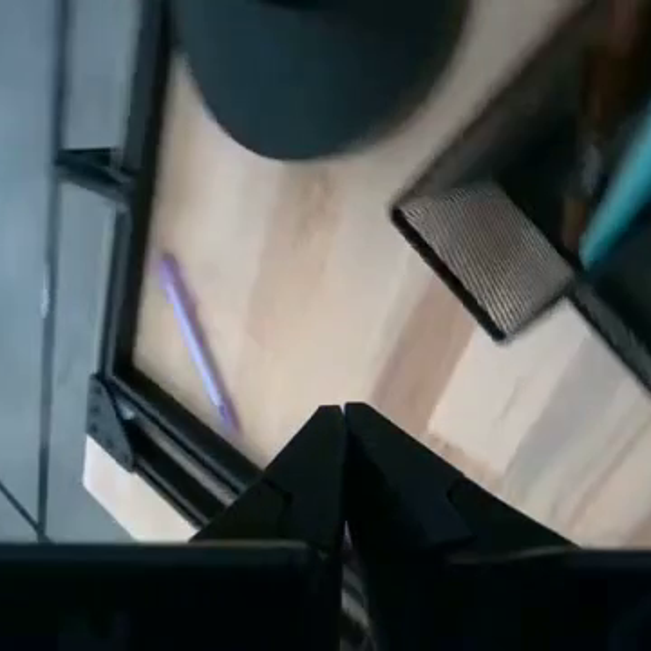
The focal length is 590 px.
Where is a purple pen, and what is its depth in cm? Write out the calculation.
Position in the image: (170, 270)
Edge pixels: (162, 254), (230, 433)
Size in pixels = sqrt((230 - 162)**2 + (433 - 254)**2) = 191 px
True size ~ 13.1 cm
Depth = focal length * true size / size in pixels = 590 * 13.1 / 191 = 40.5 cm
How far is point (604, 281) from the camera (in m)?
0.232
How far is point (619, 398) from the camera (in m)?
0.244
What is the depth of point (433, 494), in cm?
7.0
